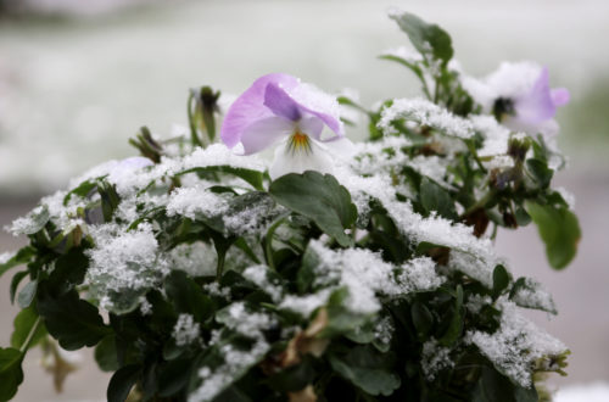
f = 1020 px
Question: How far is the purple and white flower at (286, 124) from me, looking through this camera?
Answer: Approximately 33.3 cm

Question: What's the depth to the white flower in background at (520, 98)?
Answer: Approximately 42.0 cm

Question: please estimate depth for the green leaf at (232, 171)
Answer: Approximately 33.8 cm

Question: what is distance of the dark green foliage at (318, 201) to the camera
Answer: Approximately 31.7 cm

